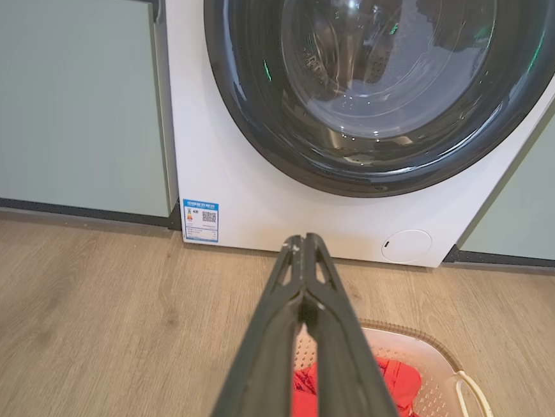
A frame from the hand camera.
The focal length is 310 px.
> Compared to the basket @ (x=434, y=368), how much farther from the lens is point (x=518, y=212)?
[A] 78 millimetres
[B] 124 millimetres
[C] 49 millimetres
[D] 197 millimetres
[D]
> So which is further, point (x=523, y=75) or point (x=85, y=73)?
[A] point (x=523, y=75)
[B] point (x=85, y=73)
[B]
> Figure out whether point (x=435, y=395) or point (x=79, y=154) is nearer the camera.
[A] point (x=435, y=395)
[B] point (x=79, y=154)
[A]
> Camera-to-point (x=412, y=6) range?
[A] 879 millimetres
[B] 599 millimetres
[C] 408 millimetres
[C]
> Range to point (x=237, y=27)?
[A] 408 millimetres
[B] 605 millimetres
[A]
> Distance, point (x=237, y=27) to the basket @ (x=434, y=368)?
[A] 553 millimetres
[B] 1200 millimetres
[A]
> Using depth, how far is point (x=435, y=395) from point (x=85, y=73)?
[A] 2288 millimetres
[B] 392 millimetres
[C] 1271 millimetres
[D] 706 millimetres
[D]
